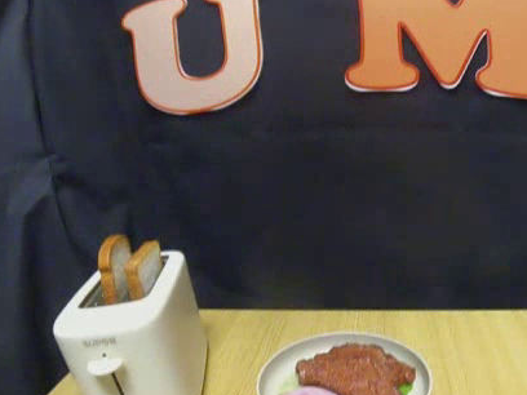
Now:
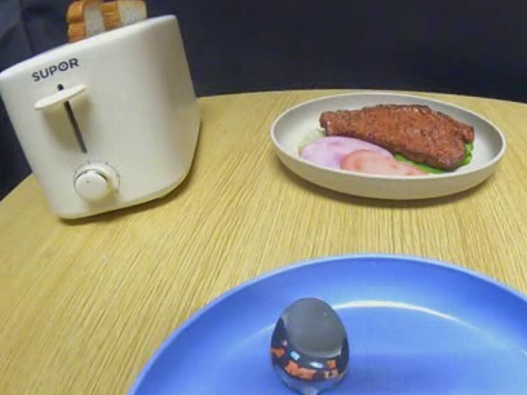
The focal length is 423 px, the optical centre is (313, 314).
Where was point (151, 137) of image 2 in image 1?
[170, 387]
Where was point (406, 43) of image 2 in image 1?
[379, 259]
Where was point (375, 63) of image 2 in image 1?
[353, 278]
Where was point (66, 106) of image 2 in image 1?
[111, 374]
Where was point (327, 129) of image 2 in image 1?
[300, 378]
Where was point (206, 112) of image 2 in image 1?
[211, 334]
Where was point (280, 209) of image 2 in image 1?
out of view
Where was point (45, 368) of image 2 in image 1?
out of view
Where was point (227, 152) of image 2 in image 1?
[227, 388]
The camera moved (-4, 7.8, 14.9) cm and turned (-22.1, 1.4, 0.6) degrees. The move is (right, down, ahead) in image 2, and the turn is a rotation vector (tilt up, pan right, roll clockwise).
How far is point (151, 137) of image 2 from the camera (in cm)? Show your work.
In image 1: (170, 387)
Lens distortion: too large to triangulate
Estimated depth ≈ 26.1 cm
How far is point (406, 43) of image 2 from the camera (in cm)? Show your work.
In image 1: (379, 259)
Lens distortion: too large to triangulate
Estimated depth ≈ 48.8 cm
